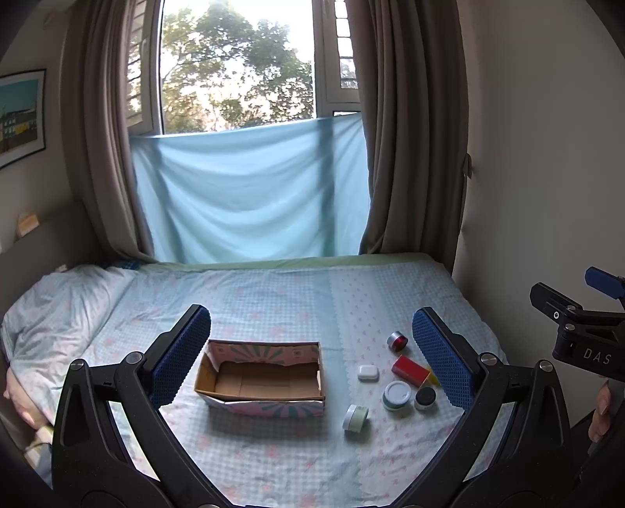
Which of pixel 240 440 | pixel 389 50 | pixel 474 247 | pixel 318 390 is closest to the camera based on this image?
pixel 240 440

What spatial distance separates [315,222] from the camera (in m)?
1.279

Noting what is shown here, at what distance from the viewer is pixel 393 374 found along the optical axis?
1.879 ft

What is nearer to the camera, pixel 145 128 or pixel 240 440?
pixel 240 440

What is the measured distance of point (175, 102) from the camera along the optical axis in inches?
38.71

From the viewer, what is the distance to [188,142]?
104.8 cm

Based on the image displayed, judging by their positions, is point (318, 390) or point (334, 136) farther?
point (334, 136)

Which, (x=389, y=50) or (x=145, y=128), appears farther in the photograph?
(x=145, y=128)

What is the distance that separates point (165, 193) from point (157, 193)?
0.062m

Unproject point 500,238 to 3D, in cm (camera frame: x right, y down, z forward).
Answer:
(75.3, -0.3, 74.6)

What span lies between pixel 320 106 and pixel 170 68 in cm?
87.4

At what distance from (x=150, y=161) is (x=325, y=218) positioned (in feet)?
3.414

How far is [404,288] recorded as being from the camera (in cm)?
88.8

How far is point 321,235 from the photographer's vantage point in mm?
1318

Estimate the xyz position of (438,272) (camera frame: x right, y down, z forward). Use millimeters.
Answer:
(556, 144, 959)

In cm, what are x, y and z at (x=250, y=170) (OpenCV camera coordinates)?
(-30.9, -34.5, 113.2)

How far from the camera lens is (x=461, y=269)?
1.045 m

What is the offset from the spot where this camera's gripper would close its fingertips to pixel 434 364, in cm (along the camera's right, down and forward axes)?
(5.5, 2.1, -4.3)

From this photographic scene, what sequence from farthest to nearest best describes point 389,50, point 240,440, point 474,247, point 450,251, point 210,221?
point 210,221 > point 450,251 > point 474,247 > point 389,50 > point 240,440

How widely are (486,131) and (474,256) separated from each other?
0.571m

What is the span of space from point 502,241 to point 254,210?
1.175m

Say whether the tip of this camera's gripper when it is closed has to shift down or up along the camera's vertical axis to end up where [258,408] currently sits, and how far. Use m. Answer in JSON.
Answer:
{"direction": "down", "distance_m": 0.365}

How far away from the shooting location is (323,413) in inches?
18.65

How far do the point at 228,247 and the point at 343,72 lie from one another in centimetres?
111.5

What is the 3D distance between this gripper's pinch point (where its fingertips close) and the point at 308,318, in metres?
0.706

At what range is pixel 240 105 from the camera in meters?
1.028

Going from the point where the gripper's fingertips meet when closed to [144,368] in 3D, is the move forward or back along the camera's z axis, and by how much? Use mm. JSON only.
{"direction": "back", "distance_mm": 69}
